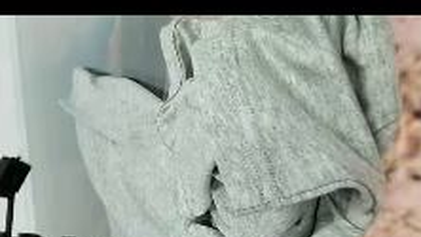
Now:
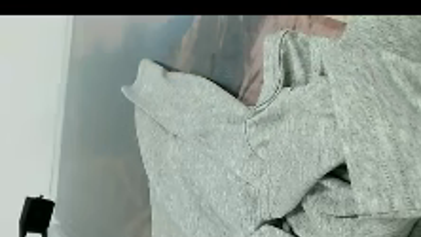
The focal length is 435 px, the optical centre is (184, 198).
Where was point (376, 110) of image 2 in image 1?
[238, 96]
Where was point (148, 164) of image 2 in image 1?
[93, 174]
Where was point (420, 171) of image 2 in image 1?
[285, 155]
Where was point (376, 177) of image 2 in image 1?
[244, 169]
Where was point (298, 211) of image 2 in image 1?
[214, 206]
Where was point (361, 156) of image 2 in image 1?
[227, 149]
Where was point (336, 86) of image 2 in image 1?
[200, 77]
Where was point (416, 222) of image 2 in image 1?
[317, 202]
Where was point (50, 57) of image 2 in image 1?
out of view
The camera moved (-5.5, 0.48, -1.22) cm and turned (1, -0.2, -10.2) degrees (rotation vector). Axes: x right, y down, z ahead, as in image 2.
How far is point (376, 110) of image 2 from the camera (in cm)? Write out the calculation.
In image 1: (238, 96)
Lens distortion: small
Corrected for the turn = (238, 96) rotated by (-1, 0.2, 10.2) degrees = (256, 115)
Parallax in x = 256 − 376 = -120 px
Pixels from centre = 256 − 184 = 72 px
Depth = (focal length × move right − pixels from centre × move ahead) / parallax = (435 × (-5.5) − 72 × (-1.22)) / (-120) = (-2392.5 − (-87.84)) / (-120) = -2304.66 / (-120) = 19.2 cm
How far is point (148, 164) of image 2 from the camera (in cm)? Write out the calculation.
In image 1: (93, 174)
Lens distortion: small
Corrected for the turn = (93, 174) rotated by (-1, 0.2, 10.2) degrees = (100, 166)
Parallax in x = 100 − 148 = -48 px
Pixels from centre = 100 − 184 = -84 px
Depth = (focal length × move right − pixels from centre × move ahead) / parallax = (435 × (-5.5) − (-84) × (-1.22)) / (-48) = (-2392.5 − 102.48) / (-48) = -2494.98 / (-48) = 52.0 cm
